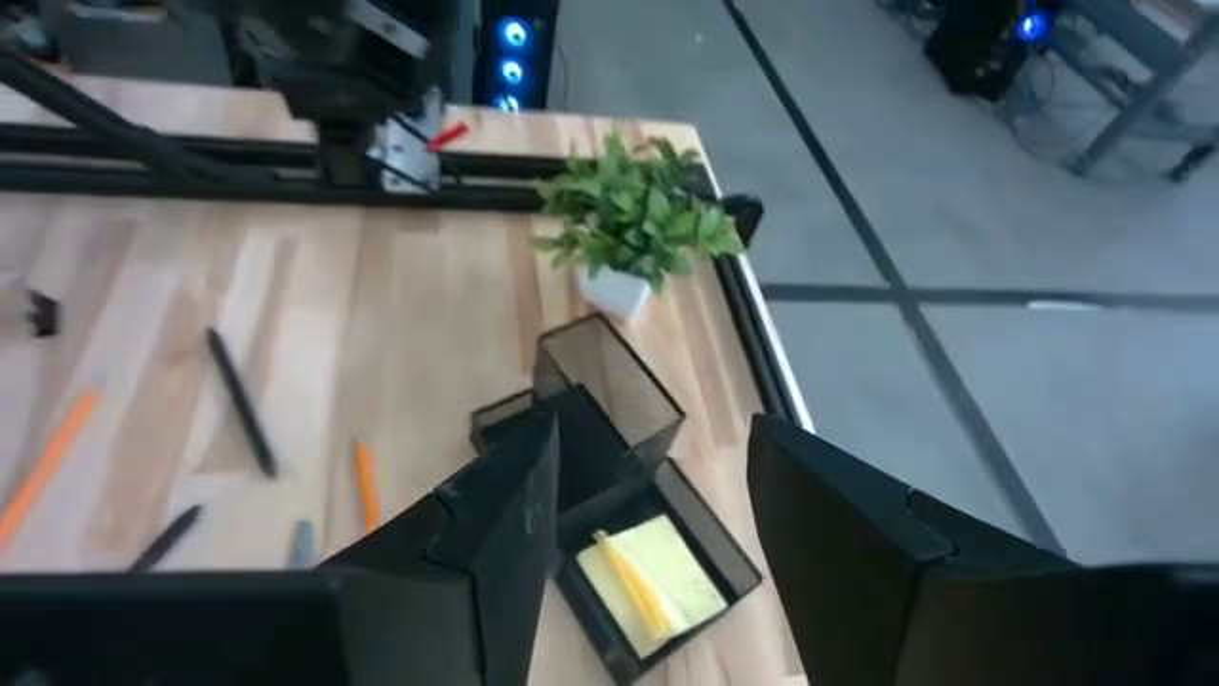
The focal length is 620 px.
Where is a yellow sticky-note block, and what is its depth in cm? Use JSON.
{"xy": [654, 545], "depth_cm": 43.9}
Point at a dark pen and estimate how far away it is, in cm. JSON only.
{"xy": [252, 427], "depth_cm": 44.1}
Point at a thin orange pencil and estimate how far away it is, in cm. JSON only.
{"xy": [73, 422], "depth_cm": 42.3}
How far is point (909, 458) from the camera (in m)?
1.595
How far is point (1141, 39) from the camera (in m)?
2.469
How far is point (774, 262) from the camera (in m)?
1.965
